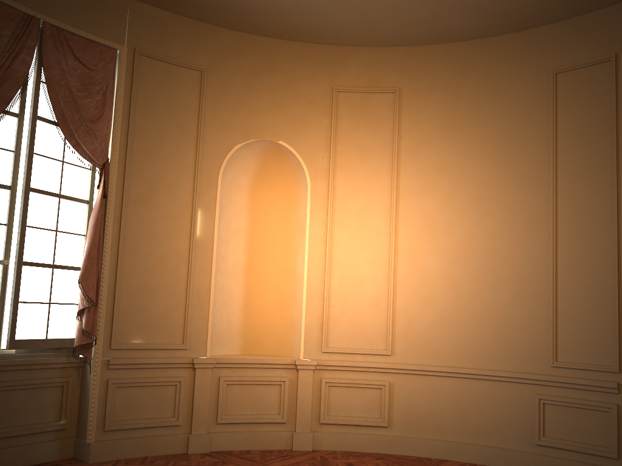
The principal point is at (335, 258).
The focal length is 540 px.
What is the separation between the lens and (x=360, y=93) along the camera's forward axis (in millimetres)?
5791

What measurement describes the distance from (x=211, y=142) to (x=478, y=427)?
12.6ft

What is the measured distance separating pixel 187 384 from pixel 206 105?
2768mm

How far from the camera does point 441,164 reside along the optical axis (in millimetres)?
5570

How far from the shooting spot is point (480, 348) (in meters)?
5.24

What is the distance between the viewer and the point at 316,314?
218 inches

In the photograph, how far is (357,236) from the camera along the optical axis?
5632 mm

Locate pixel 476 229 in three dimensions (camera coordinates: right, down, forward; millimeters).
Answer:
(1404, -282, 5379)

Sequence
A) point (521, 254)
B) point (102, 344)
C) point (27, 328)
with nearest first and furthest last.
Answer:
point (27, 328) → point (102, 344) → point (521, 254)

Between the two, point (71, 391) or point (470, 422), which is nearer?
point (71, 391)

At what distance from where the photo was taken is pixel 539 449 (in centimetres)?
489

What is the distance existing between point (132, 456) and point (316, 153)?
3.43m

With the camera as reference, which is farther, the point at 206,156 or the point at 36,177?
the point at 206,156

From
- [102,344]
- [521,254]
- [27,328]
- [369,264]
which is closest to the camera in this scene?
[27,328]

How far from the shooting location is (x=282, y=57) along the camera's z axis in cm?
574

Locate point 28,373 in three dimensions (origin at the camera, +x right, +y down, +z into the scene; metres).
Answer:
(-2.59, 0.98, 4.55)

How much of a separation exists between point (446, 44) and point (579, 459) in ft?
13.9

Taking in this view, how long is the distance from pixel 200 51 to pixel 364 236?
8.24 feet

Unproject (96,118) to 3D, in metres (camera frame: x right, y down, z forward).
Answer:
(-2.14, -1.25, 4.83)

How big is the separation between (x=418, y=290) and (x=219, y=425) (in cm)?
237

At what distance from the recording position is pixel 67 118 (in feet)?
15.2

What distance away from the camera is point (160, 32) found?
5.25m
